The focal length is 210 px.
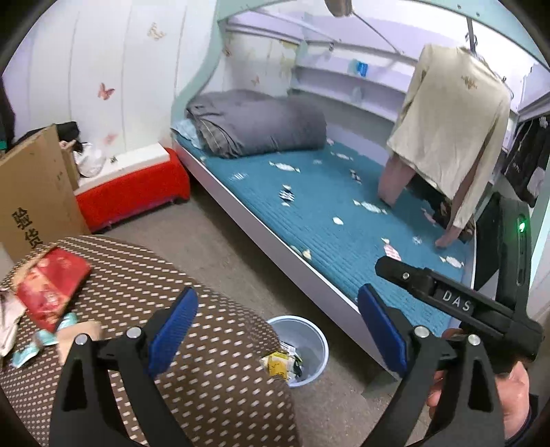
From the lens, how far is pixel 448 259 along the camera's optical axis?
2.465ft

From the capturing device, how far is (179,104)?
1.244 meters

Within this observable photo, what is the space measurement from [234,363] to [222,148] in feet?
3.528

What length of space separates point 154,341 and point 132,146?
1.664m

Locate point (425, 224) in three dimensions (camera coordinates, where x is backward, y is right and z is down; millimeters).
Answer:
(-940, 808, -27)

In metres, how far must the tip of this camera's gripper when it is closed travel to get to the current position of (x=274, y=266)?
1.048

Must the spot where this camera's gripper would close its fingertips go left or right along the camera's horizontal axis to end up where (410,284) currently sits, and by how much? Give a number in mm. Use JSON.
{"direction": "right", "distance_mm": 97}

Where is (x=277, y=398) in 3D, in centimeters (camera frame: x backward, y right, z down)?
(-15.0, 0.0, 15.5)

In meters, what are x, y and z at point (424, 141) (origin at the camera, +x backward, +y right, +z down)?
(-0.608, 0.563, -0.334)

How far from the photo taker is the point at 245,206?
86.8 cm

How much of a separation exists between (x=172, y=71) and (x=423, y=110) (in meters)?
1.536

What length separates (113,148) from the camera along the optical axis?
1.098m

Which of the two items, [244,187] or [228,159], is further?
[228,159]

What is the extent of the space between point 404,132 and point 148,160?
1.394m

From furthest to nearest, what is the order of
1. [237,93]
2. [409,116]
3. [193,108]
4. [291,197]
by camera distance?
[237,93] > [193,108] > [291,197] > [409,116]

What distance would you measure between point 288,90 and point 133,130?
1.483 m

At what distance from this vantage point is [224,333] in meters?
0.192

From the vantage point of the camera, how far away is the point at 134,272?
0.220 m

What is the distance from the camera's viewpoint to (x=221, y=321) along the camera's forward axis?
202 millimetres

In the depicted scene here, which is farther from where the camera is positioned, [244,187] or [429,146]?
[244,187]

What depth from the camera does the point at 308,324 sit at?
665 mm

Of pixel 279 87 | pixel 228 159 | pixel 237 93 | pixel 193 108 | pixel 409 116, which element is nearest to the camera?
pixel 409 116

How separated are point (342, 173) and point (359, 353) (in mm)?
1016

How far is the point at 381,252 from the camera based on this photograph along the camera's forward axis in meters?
0.727

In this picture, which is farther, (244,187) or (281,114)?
(281,114)

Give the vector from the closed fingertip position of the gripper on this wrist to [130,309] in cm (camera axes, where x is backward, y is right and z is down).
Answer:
(-5.4, -16.5, 5.5)

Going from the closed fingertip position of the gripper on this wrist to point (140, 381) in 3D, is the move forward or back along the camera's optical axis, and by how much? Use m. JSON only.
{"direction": "back", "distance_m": 0.088}
